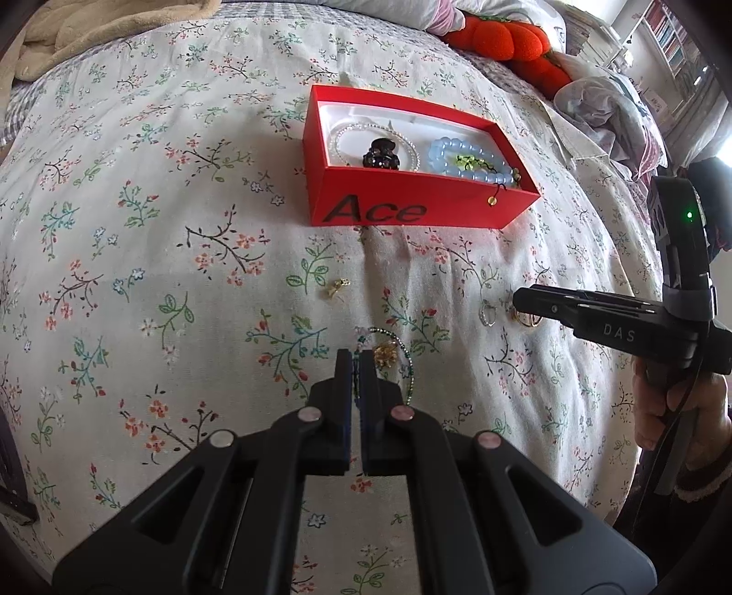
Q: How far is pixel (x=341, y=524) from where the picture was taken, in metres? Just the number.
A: 0.110
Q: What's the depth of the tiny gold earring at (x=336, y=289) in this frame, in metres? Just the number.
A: 0.170
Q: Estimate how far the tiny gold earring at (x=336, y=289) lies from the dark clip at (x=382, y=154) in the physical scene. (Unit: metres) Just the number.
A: 0.089
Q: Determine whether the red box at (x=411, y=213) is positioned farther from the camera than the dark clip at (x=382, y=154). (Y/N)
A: Y
